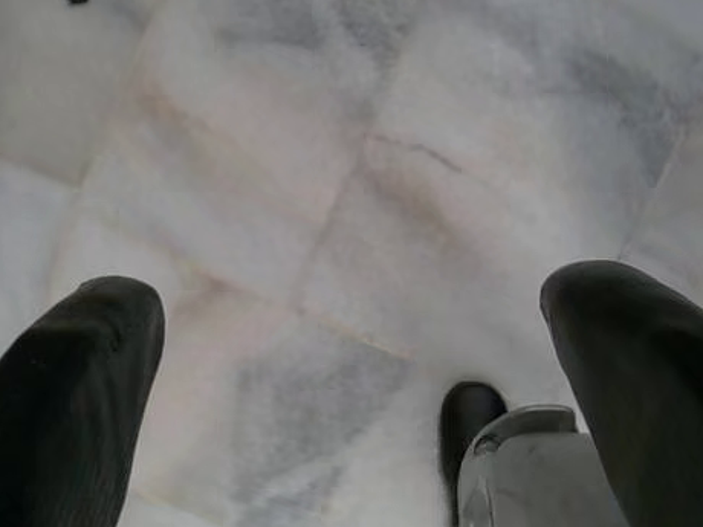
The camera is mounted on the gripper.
What is the distance between the camera and the spot at x=219, y=228 (metres)? Just the number. -> 0.641
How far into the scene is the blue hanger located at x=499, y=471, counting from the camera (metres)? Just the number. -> Can't see any blue hanger.
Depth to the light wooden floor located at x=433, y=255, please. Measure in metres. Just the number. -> No light wooden floor visible.
How far does the grey marble floor located at x=407, y=100 sit from the spot at x=266, y=126 (metres)? Just the number. -> 0.146
